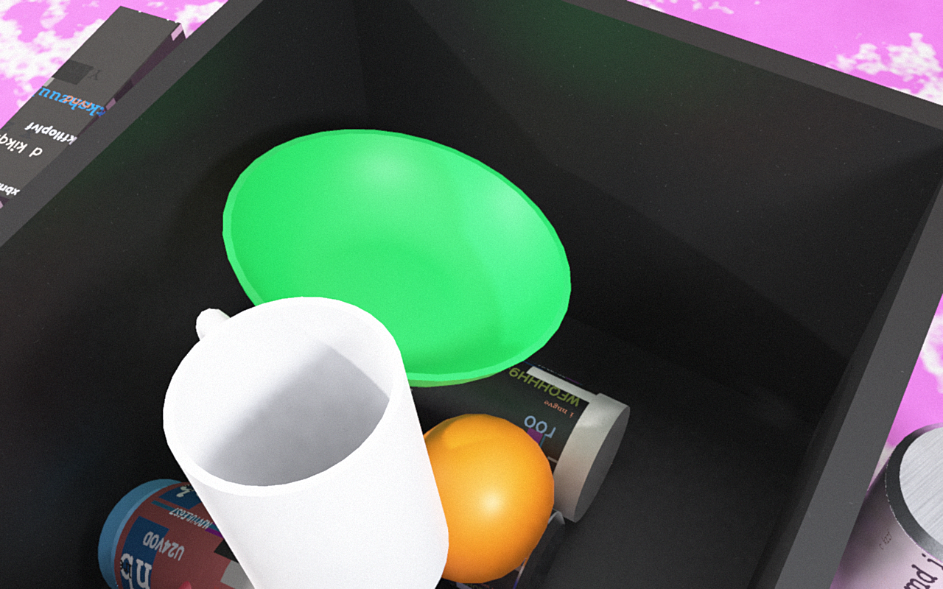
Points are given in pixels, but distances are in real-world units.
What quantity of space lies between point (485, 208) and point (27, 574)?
0.256 m

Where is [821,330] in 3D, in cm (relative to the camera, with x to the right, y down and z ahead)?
(16.7, 1.7, 50.0)

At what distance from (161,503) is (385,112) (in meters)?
0.230

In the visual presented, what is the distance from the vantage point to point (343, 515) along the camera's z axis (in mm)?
299

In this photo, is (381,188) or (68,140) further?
(68,140)

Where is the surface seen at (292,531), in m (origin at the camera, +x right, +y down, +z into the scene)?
(-0.051, 0.068, 0.298)

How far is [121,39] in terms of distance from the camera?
70.4cm

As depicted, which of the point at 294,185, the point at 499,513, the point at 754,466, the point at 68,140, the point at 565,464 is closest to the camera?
the point at 499,513

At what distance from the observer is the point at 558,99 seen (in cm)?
47.8

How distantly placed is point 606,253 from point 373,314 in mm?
157

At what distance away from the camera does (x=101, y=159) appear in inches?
15.32

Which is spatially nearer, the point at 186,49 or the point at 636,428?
the point at 186,49

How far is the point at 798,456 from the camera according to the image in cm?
54.8

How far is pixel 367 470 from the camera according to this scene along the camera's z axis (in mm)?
293

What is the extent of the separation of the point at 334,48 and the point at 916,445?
0.314m

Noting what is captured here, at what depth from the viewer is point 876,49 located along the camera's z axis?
73.8 cm

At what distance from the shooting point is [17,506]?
428mm

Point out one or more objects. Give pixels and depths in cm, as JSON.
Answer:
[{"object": "bowl", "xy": [402, 247], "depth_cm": 46.8}]
